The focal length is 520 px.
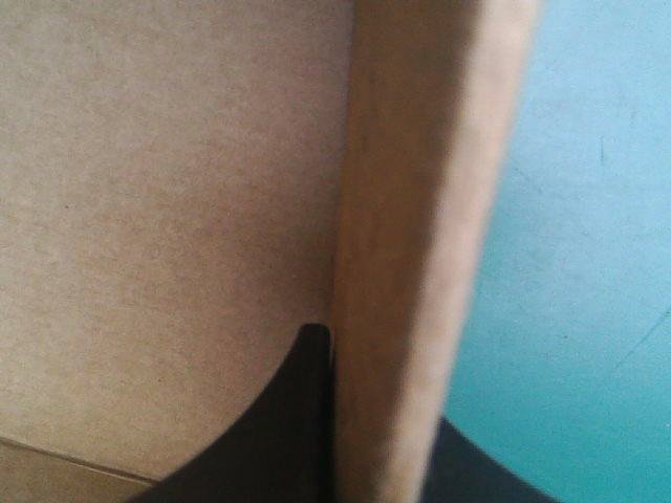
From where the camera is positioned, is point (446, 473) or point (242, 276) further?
point (242, 276)

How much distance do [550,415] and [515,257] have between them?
0.057m

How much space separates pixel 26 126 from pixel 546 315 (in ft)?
0.529

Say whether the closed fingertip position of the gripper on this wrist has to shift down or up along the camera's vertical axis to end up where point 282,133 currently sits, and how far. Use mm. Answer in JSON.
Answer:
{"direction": "up", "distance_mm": 57}

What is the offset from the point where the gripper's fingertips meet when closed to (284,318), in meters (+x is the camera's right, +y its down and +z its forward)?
(-0.016, -0.005, 0.031)

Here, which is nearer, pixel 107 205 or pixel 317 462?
pixel 317 462

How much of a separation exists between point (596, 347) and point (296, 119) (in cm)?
11.7

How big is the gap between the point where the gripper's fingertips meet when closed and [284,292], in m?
0.035

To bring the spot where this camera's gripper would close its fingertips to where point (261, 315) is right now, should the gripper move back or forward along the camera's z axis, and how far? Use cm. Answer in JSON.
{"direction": "forward", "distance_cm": 3.1}

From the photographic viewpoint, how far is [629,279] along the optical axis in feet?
0.519

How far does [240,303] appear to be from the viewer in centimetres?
15.2

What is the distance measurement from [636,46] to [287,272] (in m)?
0.115

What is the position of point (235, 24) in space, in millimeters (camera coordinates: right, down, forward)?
(-25, -51, 131)

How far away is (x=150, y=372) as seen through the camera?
0.161 meters

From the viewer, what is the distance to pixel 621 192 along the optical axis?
0.152m

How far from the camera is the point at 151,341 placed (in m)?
0.157

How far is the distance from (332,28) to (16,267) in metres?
0.114

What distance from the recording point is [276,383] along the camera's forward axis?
0.301ft

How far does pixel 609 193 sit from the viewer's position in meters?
0.152

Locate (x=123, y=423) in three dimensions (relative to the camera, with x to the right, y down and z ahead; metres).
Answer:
(-0.067, 0.063, 0.167)

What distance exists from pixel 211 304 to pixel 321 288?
0.109ft

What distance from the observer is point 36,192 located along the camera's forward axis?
0.483 ft

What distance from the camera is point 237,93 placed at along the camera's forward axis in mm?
135

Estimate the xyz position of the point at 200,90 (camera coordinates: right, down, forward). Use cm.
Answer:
(-3.5, -3.6, 13.6)

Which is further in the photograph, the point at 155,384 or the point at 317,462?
the point at 155,384
